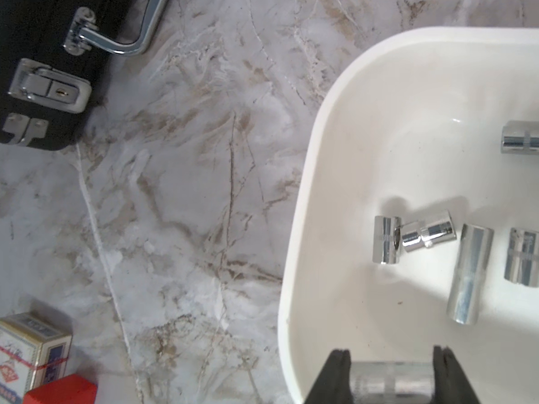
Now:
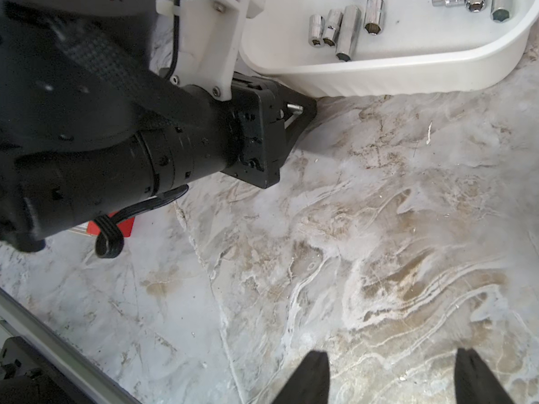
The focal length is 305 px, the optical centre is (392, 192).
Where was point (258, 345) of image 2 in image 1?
out of view
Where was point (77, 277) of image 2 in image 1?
out of view
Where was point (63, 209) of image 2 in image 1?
moved
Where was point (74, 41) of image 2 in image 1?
moved
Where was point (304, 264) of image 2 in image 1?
out of view
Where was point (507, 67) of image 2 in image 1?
out of view
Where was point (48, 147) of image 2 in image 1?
moved
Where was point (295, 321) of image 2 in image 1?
out of view
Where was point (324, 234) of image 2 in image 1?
out of view
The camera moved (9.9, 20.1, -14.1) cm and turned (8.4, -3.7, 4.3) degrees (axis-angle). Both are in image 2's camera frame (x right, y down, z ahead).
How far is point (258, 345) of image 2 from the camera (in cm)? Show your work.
Match in image 1: out of view, so can't triangulate
Depth by eye ≈ 27.6 cm
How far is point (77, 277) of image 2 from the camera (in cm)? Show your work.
Match in image 1: out of view, so can't triangulate
Depth by eye ≈ 38.3 cm
